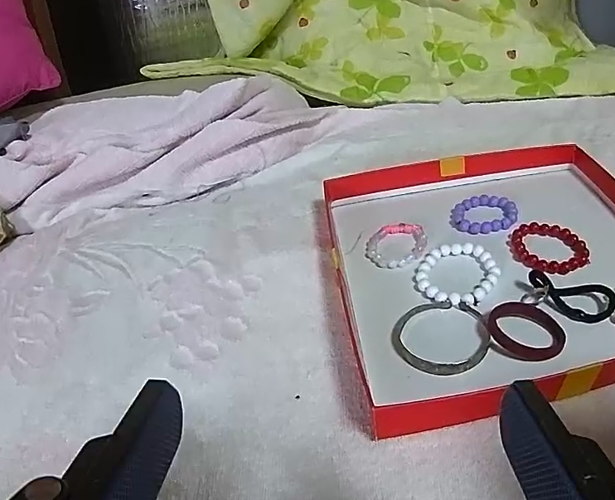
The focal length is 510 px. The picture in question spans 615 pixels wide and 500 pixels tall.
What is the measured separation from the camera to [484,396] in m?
0.258

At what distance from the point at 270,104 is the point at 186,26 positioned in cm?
46.4

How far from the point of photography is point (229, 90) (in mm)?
610

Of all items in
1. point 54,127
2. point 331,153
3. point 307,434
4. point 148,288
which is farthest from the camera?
point 54,127

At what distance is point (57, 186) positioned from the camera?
1.952ft

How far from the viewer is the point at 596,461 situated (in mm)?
77

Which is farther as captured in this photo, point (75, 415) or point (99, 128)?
point (99, 128)

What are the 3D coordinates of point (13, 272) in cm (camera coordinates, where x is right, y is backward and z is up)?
(-32.5, -49.5, -2.4)

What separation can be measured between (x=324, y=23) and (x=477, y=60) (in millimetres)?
278

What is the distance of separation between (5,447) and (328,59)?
73.7 centimetres

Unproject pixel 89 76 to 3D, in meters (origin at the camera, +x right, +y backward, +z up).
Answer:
(-0.459, -0.954, 0.360)

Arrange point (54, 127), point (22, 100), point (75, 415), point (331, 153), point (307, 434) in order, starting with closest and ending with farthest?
point (307, 434) → point (75, 415) → point (331, 153) → point (54, 127) → point (22, 100)

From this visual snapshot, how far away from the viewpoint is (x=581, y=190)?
1.446 ft

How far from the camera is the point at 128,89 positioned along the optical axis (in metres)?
0.758

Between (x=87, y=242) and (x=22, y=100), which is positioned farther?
(x=22, y=100)

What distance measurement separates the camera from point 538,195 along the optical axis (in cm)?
44.4

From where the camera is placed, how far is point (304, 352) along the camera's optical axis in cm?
34.9

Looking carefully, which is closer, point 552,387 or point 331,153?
point 552,387

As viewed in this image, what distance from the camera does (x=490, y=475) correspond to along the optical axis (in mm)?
245

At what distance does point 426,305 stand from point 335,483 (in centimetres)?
14.2

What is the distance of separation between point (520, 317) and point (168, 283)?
0.285 metres

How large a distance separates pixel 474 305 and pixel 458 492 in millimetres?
143

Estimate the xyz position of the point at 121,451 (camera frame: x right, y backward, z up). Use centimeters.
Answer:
(-3.6, -8.8, -3.9)
